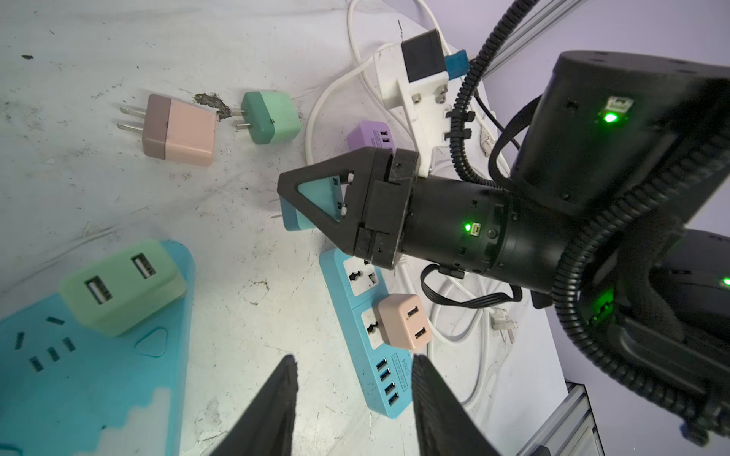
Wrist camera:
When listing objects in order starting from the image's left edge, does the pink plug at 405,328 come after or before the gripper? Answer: after
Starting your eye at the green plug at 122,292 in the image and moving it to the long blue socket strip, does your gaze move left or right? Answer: right
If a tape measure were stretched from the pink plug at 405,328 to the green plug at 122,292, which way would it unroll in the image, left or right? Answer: left
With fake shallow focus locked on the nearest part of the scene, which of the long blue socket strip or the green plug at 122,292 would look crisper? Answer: the green plug
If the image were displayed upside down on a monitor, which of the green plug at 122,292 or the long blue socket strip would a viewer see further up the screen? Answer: the long blue socket strip
